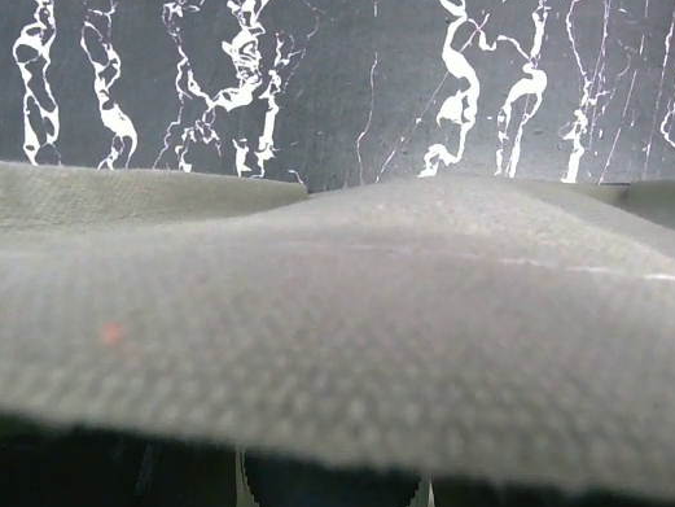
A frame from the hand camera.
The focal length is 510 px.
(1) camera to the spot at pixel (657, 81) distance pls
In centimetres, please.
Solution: 30.1 centimeters.
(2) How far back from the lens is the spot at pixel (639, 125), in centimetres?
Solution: 30.3 centimeters.
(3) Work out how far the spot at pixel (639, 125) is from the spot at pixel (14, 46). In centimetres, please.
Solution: 40.1 centimeters.
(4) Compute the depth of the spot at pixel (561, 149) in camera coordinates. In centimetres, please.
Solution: 30.8 centimeters.
